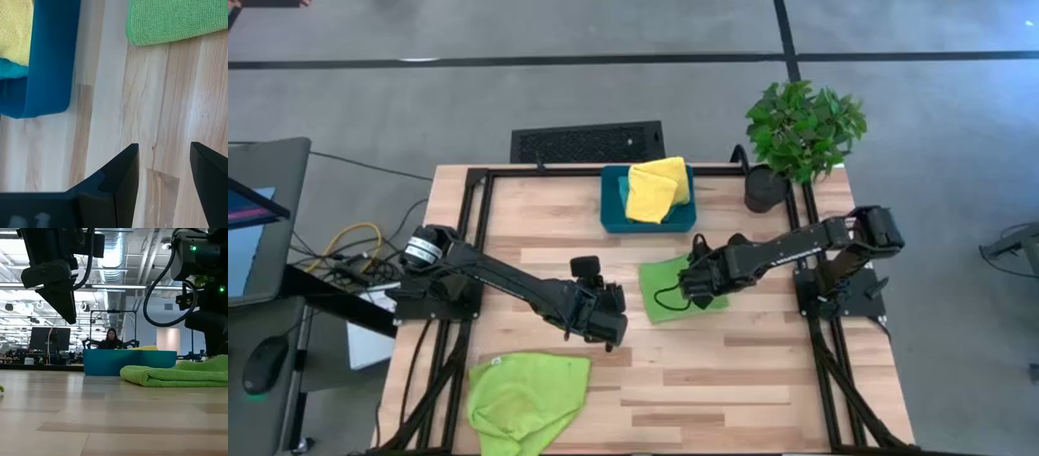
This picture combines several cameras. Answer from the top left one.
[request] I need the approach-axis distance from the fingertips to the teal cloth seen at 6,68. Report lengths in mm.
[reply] 232 mm or so.
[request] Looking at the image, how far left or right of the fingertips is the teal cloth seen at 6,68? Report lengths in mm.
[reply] Approximately 230 mm left.
